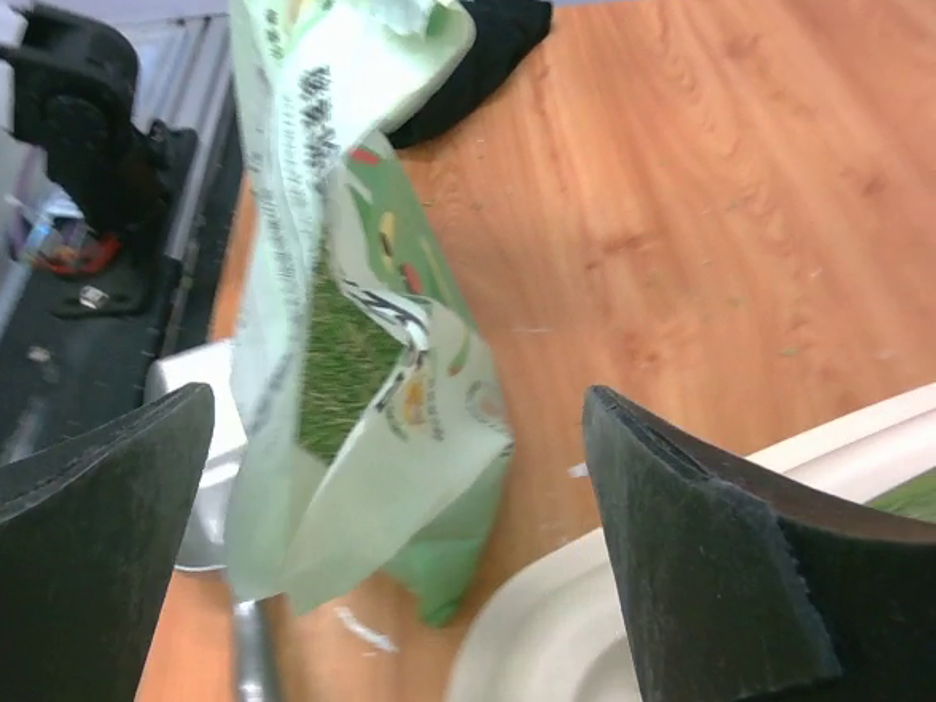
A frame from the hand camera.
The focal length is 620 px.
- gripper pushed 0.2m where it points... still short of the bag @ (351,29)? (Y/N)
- N
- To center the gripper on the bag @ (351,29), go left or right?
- Confirmed: left.
